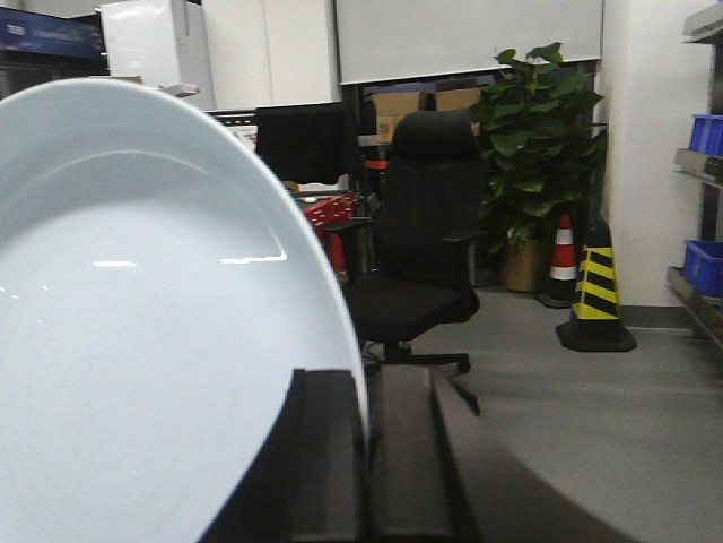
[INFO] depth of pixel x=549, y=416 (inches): 81
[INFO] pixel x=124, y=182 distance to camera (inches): 7
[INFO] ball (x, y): ball not found
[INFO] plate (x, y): x=148, y=341
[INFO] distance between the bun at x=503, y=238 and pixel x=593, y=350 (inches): not in this picture
